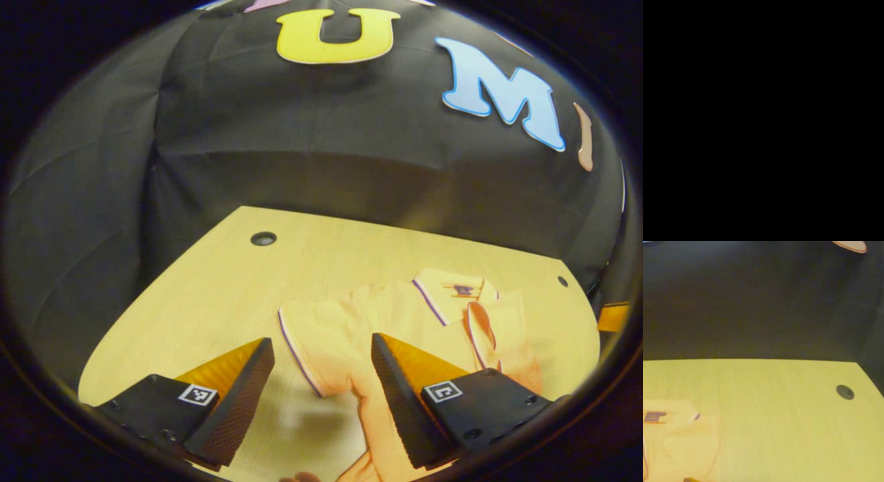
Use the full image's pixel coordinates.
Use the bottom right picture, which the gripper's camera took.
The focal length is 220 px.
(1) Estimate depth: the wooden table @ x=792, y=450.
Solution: ~348 mm
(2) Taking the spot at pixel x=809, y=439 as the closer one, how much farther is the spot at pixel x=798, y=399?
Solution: ~96 mm
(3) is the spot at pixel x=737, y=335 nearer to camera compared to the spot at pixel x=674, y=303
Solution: No
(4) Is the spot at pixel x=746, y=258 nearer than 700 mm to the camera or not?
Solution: Yes
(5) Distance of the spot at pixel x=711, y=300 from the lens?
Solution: ~448 mm
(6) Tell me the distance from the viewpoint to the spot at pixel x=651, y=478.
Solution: ~231 mm
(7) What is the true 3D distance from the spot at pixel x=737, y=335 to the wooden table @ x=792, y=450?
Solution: ~313 mm
